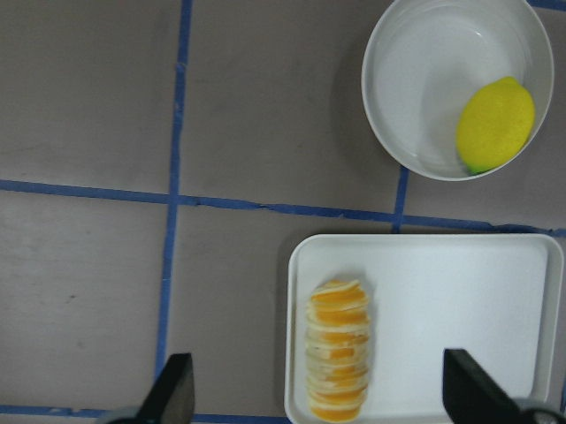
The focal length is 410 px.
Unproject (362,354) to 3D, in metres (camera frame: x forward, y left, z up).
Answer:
(0.417, -0.075, -0.149)

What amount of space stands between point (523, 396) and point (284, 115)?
1.406ft

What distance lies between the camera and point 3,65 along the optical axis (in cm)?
38.6

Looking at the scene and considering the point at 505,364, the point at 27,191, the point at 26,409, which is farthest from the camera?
the point at 505,364

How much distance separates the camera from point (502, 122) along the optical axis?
37.4 centimetres

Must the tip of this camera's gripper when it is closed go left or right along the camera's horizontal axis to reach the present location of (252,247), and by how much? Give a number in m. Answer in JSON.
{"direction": "left", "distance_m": 0.048}

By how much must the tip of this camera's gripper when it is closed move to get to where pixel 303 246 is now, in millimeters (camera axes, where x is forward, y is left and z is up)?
(272, -6, 21)

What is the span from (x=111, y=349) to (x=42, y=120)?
24.3cm

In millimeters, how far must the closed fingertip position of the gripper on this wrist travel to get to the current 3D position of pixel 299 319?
289

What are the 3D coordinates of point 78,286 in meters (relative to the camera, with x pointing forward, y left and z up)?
(0.419, 0.215, -0.079)

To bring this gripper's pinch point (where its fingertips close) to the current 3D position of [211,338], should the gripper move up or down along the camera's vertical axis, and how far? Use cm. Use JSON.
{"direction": "down", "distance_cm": 7.9}

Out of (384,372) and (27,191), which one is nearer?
(27,191)

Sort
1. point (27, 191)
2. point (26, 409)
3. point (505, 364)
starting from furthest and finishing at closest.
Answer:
point (505, 364) > point (26, 409) > point (27, 191)

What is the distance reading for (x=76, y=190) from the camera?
0.407m

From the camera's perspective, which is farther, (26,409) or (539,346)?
(539,346)

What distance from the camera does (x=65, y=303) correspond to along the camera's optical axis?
42.0 centimetres

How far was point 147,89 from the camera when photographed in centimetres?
40.0

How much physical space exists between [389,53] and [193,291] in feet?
1.039

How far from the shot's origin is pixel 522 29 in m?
0.407

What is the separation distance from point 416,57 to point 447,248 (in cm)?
20.4

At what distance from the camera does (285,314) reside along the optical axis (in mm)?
443

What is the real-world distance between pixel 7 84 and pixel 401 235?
417mm

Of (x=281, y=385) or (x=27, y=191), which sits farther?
(x=281, y=385)

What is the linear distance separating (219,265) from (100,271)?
0.121m

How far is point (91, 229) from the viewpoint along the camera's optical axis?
0.413 m

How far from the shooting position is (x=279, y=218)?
0.428 m

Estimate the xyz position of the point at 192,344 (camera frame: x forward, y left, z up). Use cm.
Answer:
(43.7, 10.3, -14.4)
